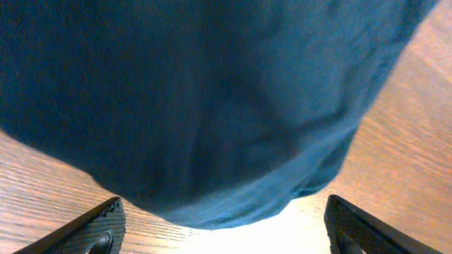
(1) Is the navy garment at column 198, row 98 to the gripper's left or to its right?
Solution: left
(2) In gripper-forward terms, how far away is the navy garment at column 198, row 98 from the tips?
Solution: 94 millimeters
